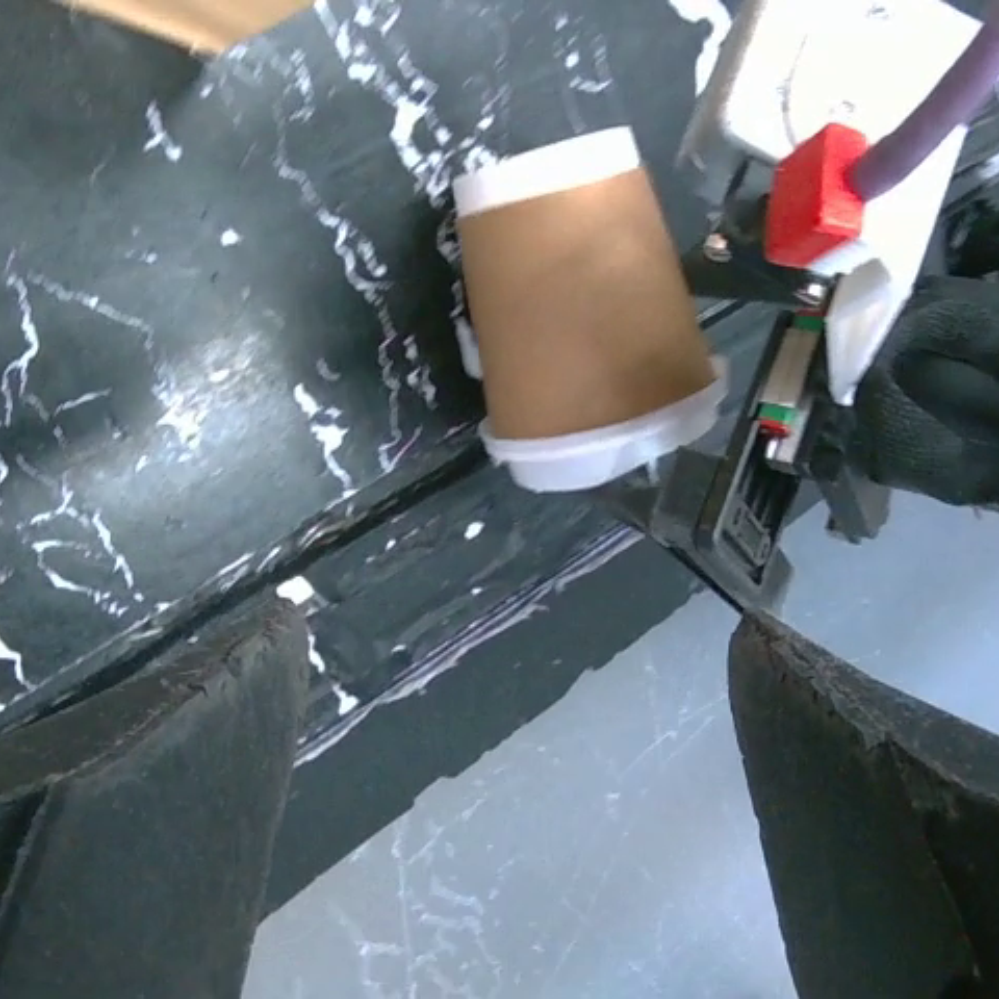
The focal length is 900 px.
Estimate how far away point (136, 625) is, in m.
0.300
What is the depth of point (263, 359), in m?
0.301
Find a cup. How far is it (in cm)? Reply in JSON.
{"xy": [592, 354], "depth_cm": 28.2}
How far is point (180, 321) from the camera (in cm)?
28.4
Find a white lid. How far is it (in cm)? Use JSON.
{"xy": [567, 463], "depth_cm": 29.1}
